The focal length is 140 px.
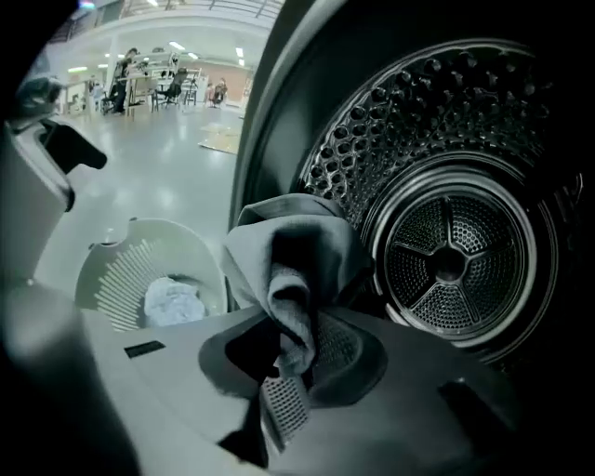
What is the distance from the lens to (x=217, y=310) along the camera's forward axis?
40.5cm

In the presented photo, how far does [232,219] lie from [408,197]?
467mm

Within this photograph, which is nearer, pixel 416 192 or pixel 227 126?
pixel 416 192

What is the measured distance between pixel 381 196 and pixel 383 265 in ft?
0.769

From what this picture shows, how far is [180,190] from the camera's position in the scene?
0.673 meters

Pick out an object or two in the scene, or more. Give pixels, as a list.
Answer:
- drum (448, 256)

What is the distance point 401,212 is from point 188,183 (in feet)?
3.648

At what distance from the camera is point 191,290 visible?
378 millimetres

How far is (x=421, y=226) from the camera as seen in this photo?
33.9cm

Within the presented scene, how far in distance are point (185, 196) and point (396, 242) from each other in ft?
3.388

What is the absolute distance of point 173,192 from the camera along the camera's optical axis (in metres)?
0.639

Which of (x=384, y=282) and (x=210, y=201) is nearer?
(x=384, y=282)

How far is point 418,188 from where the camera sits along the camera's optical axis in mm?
319

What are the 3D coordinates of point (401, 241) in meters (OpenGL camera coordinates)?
(0.335, -0.020, -0.397)

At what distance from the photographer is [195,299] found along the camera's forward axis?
0.367m

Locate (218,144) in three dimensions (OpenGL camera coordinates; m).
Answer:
(-0.845, 0.968, -1.231)

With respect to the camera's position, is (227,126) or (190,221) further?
(227,126)

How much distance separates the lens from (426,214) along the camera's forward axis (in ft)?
1.073
